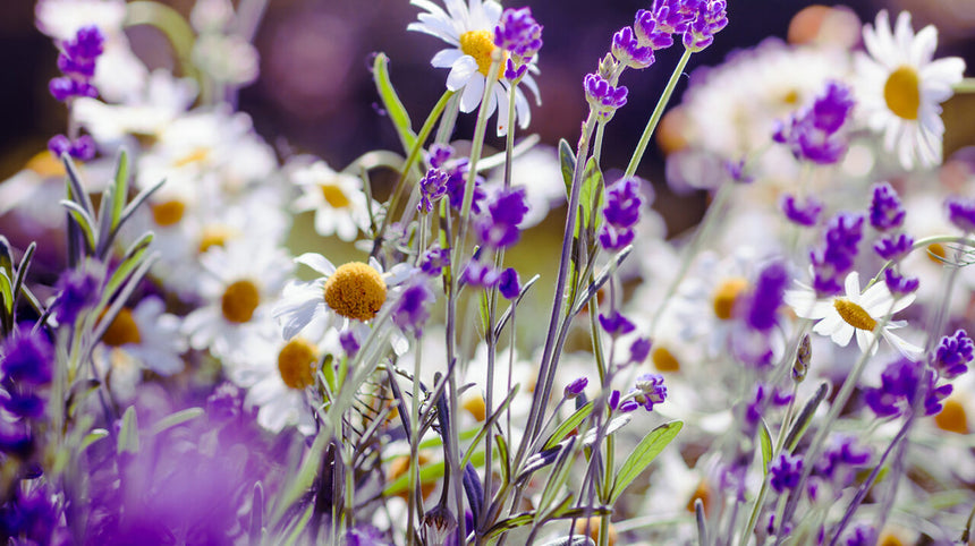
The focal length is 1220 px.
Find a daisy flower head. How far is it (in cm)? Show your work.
Position in the image: (905, 88)
Opposite edges: (886, 10), (918, 164)
Size in pixels = sqrt((918 - 886)^2 + (164 - 10)^2) = 157 px
True size ≈ 4.9 cm
Depth = focal length * true size / size in pixels = 1220 * 4.9 / 157 = 38.1 cm
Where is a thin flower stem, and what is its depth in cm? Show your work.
Position in the image: (656, 114)
Opposite edges: (626, 177), (687, 49)
Size in pixels = sqrt((687 - 626)^2 + (177 - 49)^2) = 142 px
True size ≈ 3.1 cm
Depth = focal length * true size / size in pixels = 1220 * 3.1 / 142 = 26.6 cm
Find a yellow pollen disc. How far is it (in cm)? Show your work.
Position in the image: (355, 291)
Opposite edges: (325, 283), (384, 299)
Size in pixels = sqrt((384 - 325)^2 + (299 - 283)^2) = 61 px
True size ≈ 1.4 cm
Depth = focal length * true size / size in pixels = 1220 * 1.4 / 61 = 28.0 cm
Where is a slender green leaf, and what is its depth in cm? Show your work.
Position in the image: (392, 102)
Opposite edges: (375, 56), (410, 148)
Size in pixels = sqrt((410 - 375)^2 + (148 - 56)^2) = 98 px
True size ≈ 2.6 cm
Depth = focal length * true size / size in pixels = 1220 * 2.6 / 98 = 32.4 cm
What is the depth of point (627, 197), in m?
0.246
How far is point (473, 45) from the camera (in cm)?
28.7
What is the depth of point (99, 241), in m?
0.300
